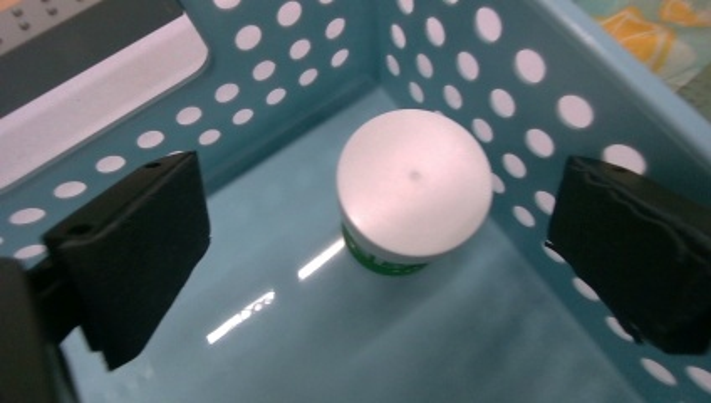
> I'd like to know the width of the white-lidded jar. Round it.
approximately 4 cm
